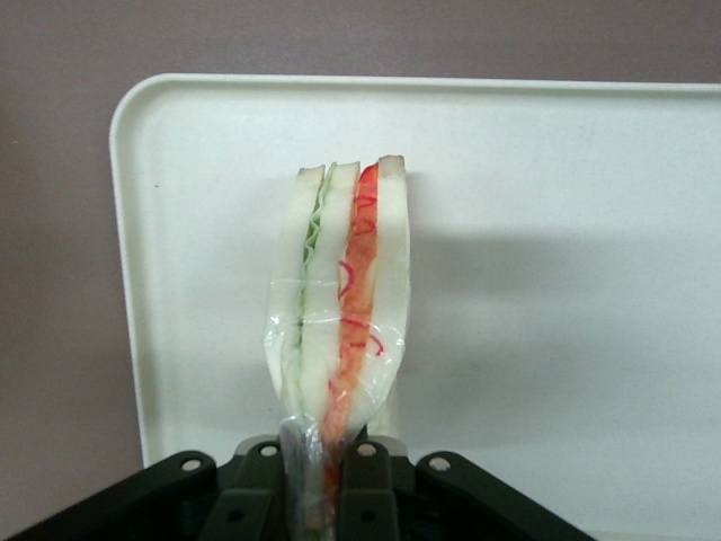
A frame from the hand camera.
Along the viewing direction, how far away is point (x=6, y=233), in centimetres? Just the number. 23.8
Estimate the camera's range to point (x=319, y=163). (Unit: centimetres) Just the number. 21.8
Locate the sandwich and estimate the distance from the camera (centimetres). (x=338, y=317), 14.6 cm
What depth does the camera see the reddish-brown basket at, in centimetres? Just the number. not found
